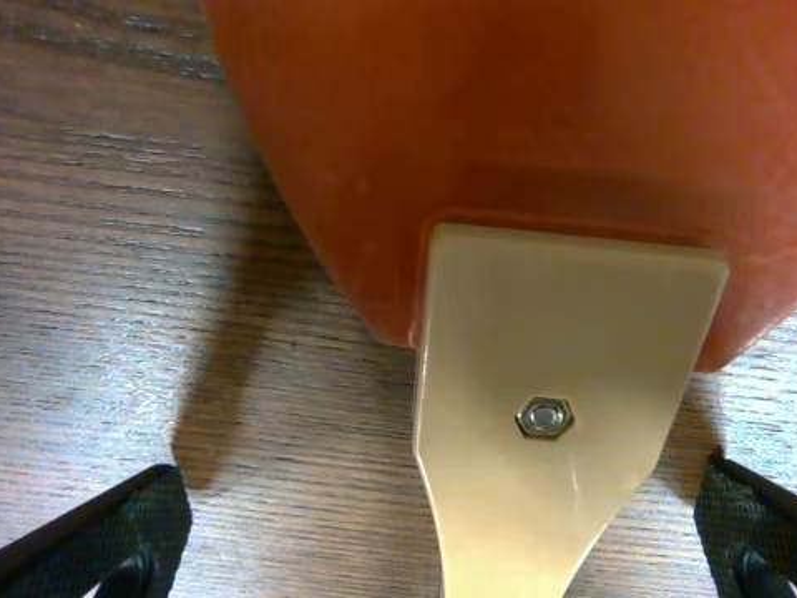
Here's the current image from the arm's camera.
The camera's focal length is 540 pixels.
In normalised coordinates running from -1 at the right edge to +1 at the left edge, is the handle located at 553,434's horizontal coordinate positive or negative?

negative

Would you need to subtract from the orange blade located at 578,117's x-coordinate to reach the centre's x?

yes

